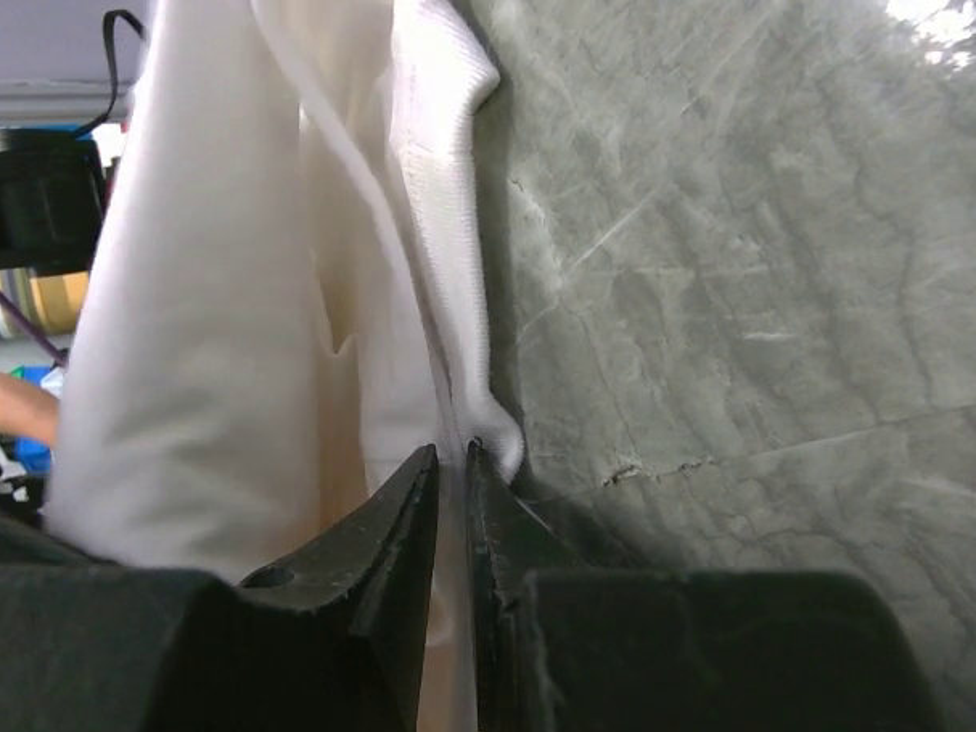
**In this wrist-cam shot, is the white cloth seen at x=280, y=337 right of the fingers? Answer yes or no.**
No

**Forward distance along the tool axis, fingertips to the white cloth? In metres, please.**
~0.019 meters

